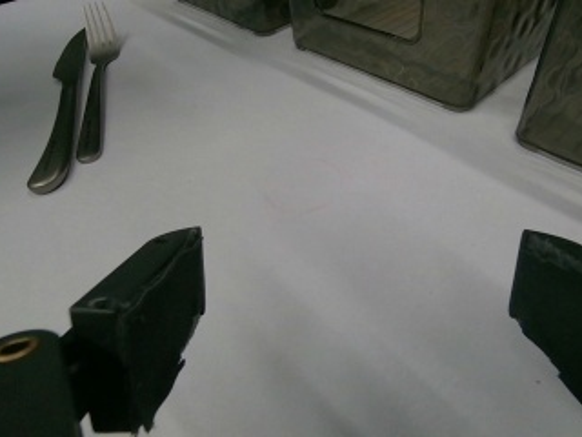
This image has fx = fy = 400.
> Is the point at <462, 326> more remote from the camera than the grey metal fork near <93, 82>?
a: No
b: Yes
a: No
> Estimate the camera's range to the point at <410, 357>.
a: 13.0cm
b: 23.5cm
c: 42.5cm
a: 13.0cm
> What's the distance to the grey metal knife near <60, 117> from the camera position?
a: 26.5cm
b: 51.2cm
a: 26.5cm
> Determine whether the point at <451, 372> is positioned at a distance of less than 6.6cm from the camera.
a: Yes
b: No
b: No
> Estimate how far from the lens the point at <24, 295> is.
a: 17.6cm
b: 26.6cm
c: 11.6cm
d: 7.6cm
a: 17.6cm
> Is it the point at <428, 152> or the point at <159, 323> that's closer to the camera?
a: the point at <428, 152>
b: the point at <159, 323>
b: the point at <159, 323>
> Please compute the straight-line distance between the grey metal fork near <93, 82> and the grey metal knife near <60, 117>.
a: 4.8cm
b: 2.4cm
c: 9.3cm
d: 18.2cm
a: 4.8cm
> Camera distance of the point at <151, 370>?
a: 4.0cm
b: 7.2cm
b: 7.2cm
